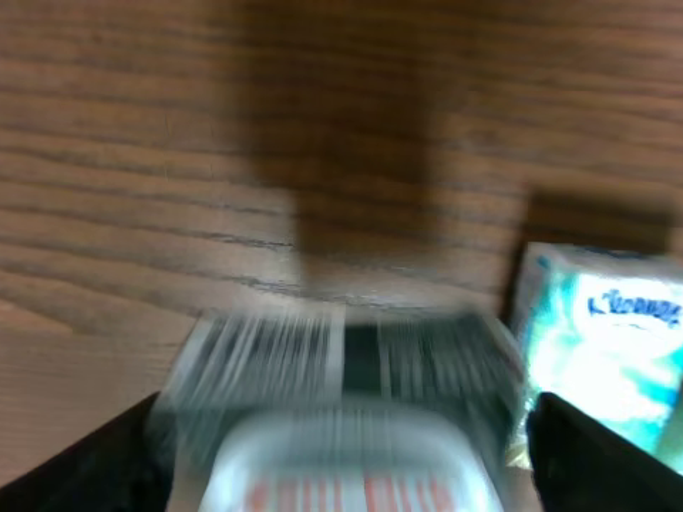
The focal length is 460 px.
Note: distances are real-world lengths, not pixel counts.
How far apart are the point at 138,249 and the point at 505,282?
133 mm

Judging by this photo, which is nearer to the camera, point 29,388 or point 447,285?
point 447,285

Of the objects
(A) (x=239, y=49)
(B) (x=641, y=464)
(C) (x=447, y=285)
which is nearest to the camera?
(B) (x=641, y=464)

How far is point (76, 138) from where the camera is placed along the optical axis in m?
0.155

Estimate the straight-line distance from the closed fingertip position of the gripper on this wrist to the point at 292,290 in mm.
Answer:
80

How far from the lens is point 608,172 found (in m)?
0.152

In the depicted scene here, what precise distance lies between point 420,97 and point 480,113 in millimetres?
20

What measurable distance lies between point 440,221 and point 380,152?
0.103 ft

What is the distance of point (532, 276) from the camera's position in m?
0.151

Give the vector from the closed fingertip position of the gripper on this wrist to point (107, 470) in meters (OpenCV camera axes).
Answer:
(-0.038, 0.000, -0.022)

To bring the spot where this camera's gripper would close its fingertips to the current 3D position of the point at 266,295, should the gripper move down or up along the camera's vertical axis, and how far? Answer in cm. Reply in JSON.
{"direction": "up", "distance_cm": 1.9}

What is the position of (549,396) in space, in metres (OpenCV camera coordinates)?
(0.040, 0.027, 0.089)

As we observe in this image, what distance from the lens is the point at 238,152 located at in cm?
15.5

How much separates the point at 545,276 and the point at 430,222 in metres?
0.041

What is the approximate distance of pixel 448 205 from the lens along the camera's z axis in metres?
0.158

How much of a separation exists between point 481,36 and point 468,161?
3.8cm

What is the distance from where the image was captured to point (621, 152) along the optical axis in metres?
0.150

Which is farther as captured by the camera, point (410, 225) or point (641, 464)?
point (410, 225)

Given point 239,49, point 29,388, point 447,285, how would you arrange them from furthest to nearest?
point 29,388, point 447,285, point 239,49

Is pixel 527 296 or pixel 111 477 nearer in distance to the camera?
pixel 111 477

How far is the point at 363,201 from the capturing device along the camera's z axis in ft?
0.519

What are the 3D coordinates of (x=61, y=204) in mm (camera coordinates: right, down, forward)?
(-98, -18, 163)

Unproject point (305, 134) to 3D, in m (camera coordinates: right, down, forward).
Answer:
(-0.012, -0.040, 0.152)

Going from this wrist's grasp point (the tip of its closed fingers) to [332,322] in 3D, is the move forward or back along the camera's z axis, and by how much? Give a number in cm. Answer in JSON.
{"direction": "forward", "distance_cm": 7.7}

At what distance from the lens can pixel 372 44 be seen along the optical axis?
142 millimetres

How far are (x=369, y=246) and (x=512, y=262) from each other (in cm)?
5.2

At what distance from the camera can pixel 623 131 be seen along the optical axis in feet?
0.484
